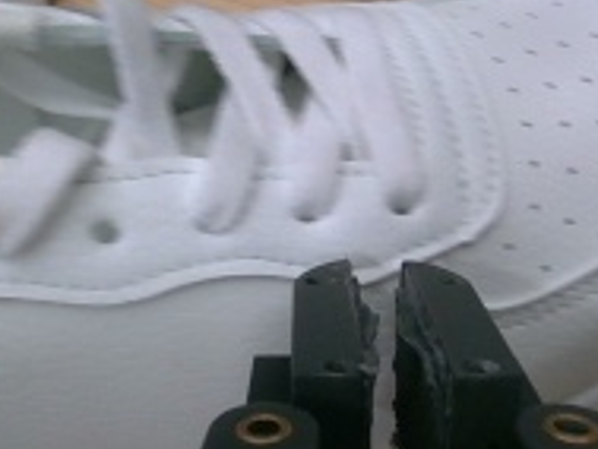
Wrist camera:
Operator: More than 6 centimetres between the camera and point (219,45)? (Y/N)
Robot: Y.
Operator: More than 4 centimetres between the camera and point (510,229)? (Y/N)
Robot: Y.
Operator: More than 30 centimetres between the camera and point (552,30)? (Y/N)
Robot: N.
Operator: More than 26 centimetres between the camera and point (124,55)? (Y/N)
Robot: N.
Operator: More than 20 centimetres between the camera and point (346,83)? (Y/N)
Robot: N.
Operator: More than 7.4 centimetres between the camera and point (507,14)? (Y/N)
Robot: Y.
